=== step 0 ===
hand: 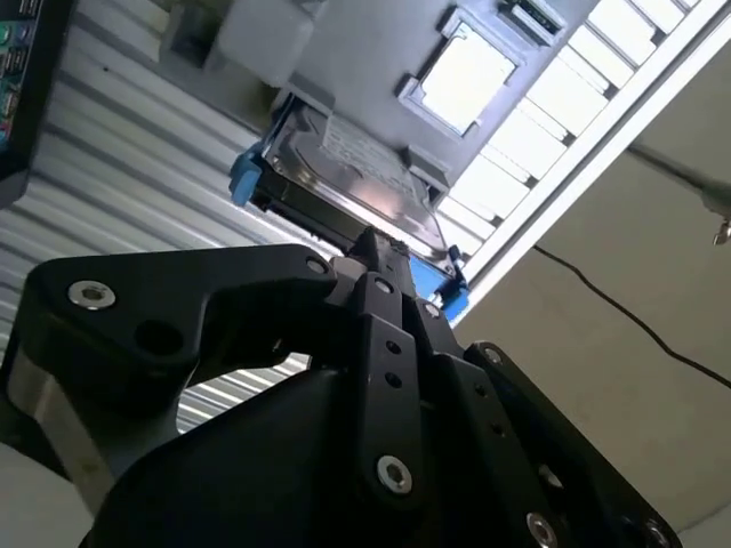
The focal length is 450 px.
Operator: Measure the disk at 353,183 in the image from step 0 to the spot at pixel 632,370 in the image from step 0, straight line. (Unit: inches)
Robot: About 66.2 inches.
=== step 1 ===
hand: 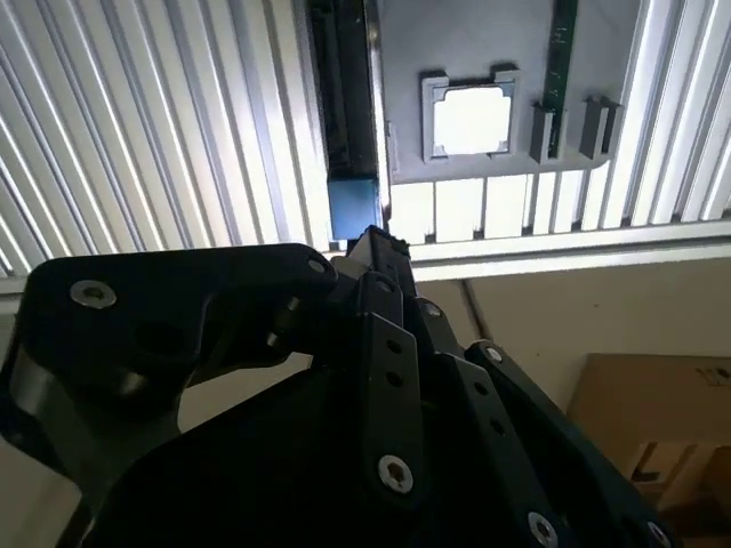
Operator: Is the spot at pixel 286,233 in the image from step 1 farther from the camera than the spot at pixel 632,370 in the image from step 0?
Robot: Nope.
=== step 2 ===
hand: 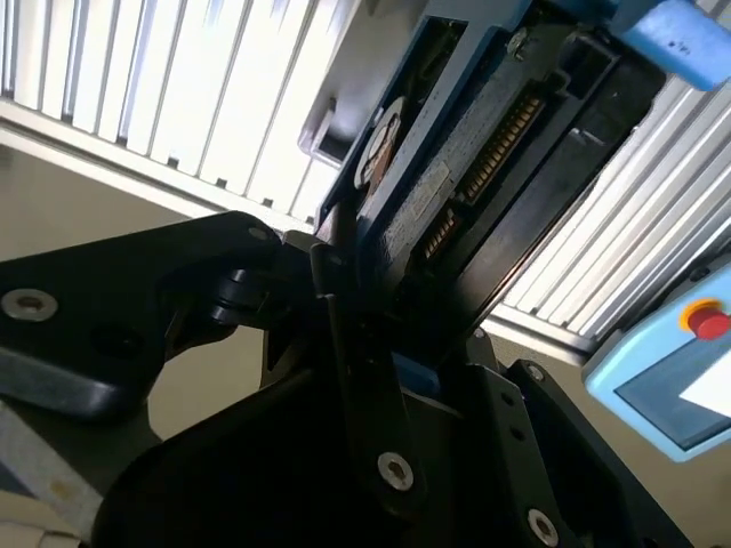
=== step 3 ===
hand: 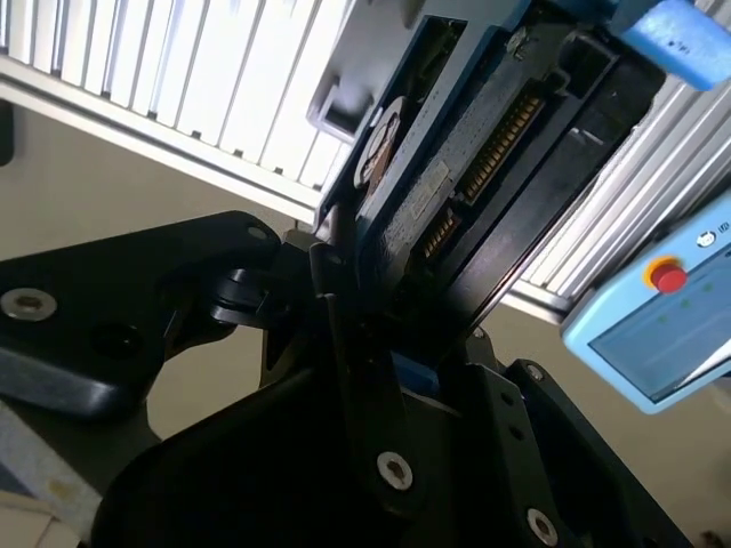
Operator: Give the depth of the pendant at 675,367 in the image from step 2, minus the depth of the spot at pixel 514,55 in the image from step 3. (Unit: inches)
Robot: 13.7 inches.
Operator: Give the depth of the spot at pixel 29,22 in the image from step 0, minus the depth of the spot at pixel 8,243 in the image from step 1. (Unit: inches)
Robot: -4.4 inches.
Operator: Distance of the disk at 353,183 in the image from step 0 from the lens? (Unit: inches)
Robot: About 8.2 inches.
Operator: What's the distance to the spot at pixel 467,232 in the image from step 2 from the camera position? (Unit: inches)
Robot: About 3.9 inches.
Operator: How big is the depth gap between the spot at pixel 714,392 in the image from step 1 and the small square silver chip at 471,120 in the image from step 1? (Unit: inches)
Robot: About 42.2 inches.
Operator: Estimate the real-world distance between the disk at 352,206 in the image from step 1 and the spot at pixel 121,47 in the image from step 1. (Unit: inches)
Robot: About 8.9 inches.
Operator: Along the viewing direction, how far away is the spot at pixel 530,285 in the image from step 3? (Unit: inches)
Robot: About 20.0 inches.
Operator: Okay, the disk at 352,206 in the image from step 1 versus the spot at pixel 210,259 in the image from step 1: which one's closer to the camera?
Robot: The spot at pixel 210,259 in the image from step 1.
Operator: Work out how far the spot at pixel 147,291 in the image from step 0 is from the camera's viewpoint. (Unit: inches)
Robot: About 3.0 inches.
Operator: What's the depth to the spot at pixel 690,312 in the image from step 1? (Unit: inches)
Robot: About 56.0 inches.
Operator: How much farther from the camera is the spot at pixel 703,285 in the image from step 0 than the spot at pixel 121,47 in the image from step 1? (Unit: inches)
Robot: 42.2 inches.
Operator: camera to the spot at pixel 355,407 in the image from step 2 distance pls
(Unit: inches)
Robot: About 2.8 inches.
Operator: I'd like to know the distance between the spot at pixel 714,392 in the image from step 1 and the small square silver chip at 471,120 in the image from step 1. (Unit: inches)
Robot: About 60.4 inches.
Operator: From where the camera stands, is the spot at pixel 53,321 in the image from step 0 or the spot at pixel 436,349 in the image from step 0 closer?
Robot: The spot at pixel 53,321 in the image from step 0.
